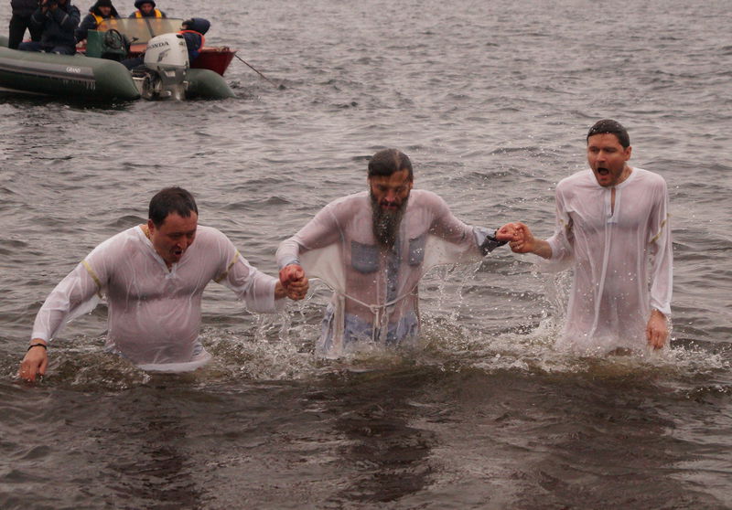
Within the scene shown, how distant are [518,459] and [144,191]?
875 cm

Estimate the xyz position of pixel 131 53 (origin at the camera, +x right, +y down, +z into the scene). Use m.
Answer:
(-4.90, -4.21, 22.20)

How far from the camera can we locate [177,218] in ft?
20.4

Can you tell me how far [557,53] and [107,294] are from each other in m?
25.3

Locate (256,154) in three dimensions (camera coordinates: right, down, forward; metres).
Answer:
(-1.70, -1.56, 16.53)

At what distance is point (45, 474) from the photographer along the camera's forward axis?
20.0ft

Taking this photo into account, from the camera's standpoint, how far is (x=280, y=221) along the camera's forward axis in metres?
12.6

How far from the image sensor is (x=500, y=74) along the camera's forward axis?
1015 inches

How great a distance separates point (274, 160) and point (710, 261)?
7.34 meters

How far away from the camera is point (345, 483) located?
599cm

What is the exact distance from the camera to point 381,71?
26781 millimetres

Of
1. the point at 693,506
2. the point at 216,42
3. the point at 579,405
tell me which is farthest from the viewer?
the point at 216,42

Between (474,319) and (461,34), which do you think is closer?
(474,319)

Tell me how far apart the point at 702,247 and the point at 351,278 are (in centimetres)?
544

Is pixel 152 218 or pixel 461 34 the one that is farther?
pixel 461 34

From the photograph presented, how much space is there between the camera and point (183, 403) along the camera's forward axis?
23.3ft

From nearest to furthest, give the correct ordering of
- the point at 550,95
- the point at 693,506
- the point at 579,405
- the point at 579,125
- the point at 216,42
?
the point at 693,506 → the point at 579,405 → the point at 579,125 → the point at 550,95 → the point at 216,42

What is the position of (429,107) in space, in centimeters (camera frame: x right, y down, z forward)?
(125, -290, 2092)

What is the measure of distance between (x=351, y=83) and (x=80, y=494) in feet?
63.5

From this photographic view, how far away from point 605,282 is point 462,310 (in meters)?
2.66

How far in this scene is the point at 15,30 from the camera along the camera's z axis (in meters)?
21.1

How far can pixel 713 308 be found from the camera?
30.6 ft
